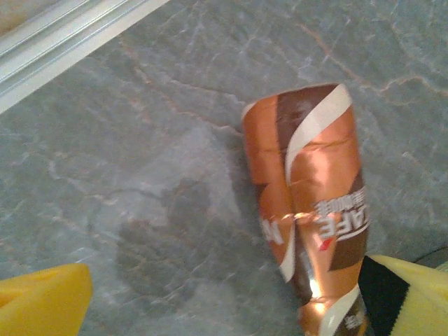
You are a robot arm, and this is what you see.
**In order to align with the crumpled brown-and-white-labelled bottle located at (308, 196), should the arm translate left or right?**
Right.

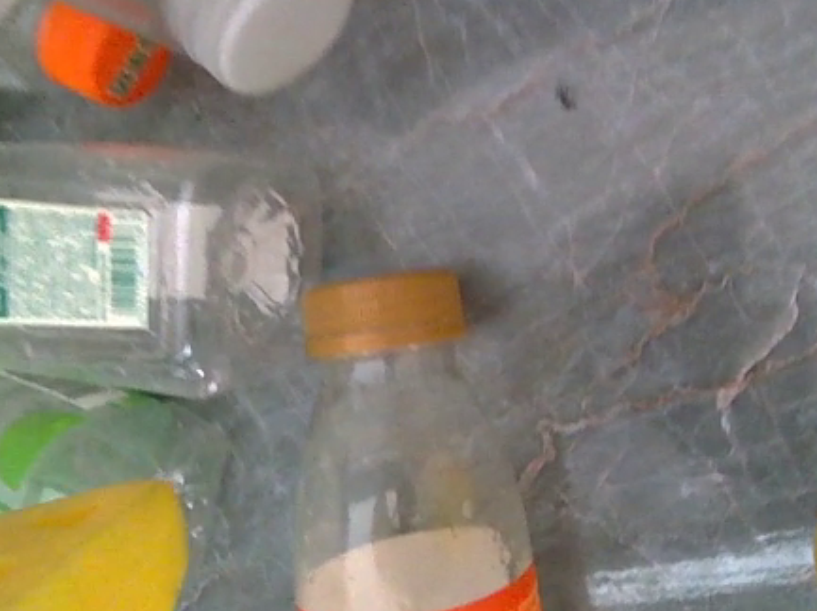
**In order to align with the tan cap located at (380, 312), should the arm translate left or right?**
Left.

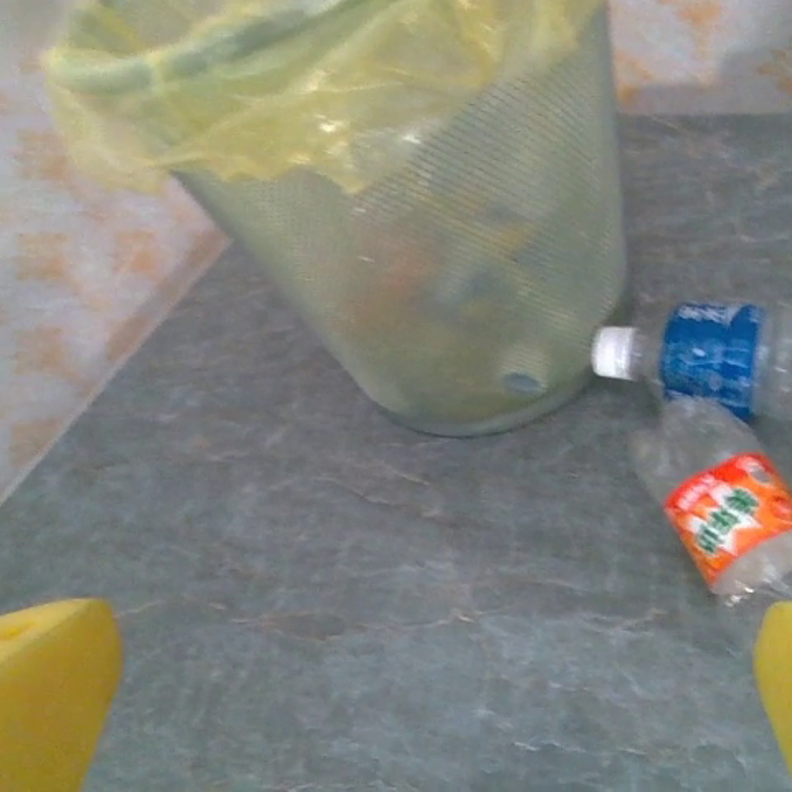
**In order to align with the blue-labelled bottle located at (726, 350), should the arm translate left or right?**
Right.

